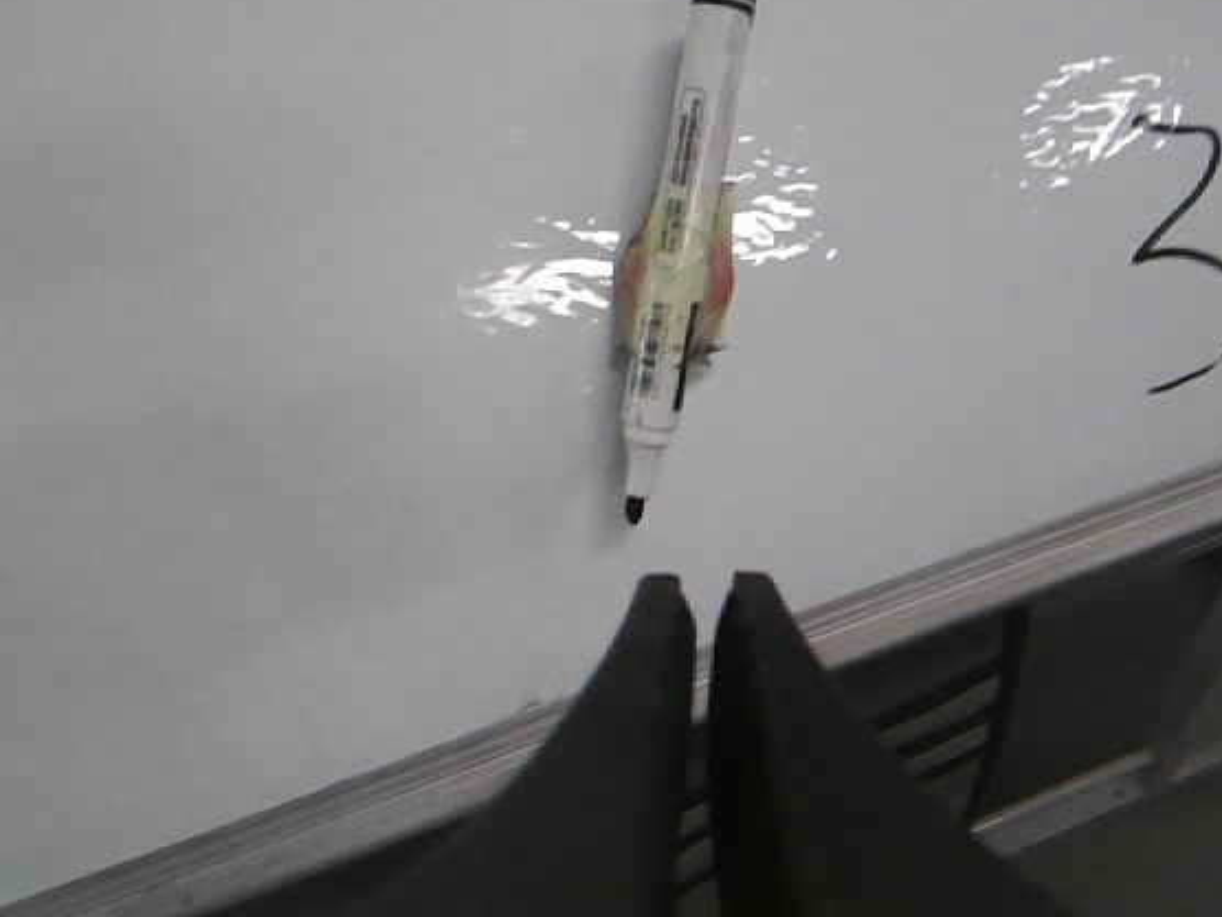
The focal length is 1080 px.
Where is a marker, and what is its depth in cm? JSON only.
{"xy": [682, 236], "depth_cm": 26.1}
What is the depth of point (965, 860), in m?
0.067
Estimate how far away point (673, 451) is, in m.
0.292
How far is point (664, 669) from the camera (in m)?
0.091
